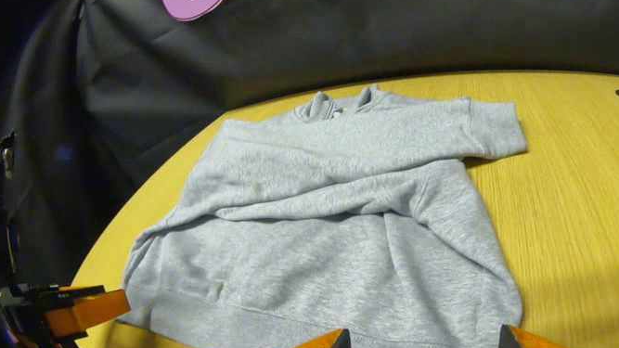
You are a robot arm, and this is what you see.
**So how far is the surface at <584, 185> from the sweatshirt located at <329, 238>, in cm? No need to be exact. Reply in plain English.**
Best guess: 23 cm.

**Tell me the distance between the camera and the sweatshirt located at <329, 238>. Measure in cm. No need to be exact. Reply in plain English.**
Roughly 23 cm from the viewpoint.

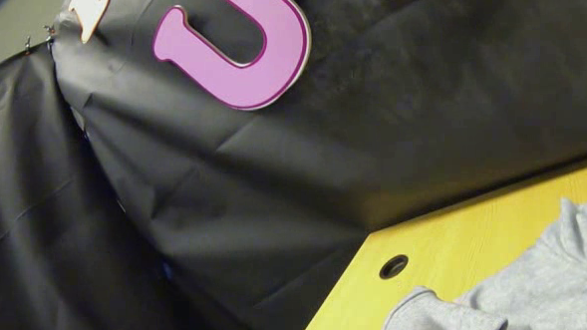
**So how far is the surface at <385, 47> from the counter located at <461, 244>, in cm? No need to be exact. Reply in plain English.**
Best guess: 31 cm.

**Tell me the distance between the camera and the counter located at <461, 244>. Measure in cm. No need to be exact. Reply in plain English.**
Roughly 35 cm from the viewpoint.

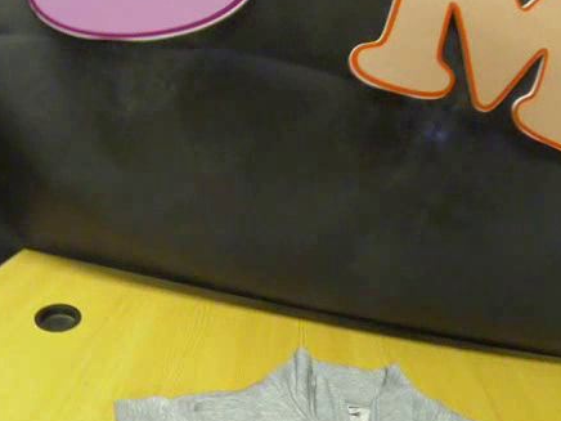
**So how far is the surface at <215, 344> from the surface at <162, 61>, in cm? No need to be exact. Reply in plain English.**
Best guess: 33 cm.

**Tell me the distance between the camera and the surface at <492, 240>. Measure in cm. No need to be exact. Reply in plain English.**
Roughly 43 cm from the viewpoint.

